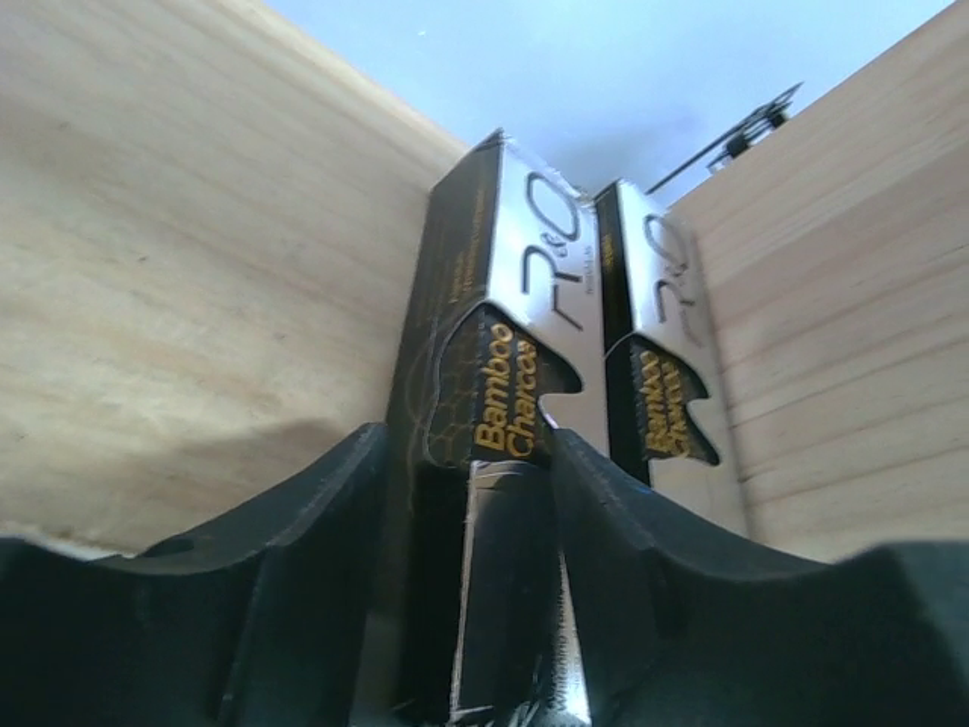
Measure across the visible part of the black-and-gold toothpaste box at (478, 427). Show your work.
Actual size: about 6.1 cm
Endpoints: (387, 423), (606, 434)
Size in pixels = sqrt((606 - 387)^2 + (434 - 423)^2) = 219 px
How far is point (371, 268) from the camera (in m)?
0.195
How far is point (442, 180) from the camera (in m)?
0.226
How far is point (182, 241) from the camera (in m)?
0.157
